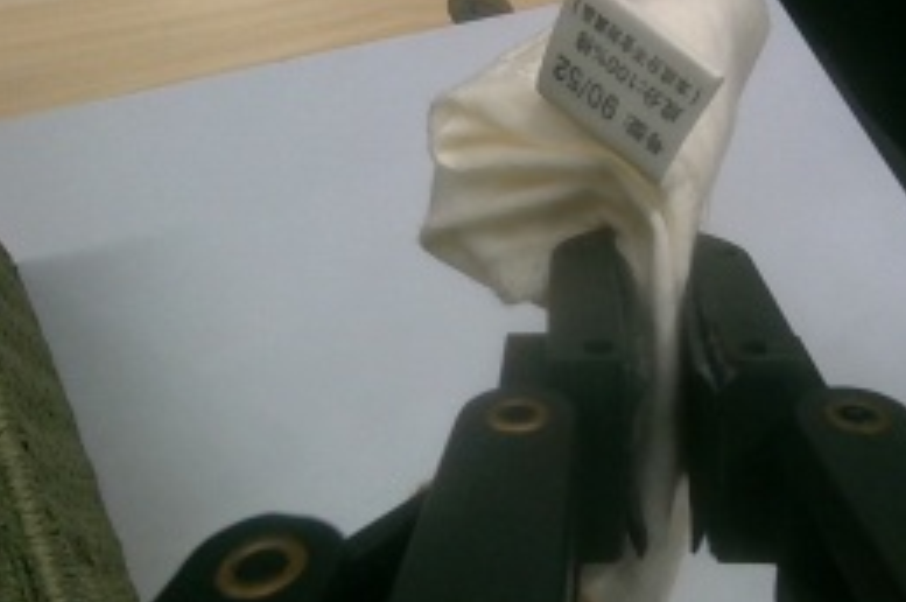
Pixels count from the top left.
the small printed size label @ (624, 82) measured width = 2 cm
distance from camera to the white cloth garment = 11 cm
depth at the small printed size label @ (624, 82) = 9 cm
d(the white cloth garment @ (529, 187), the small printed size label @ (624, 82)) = 2 cm
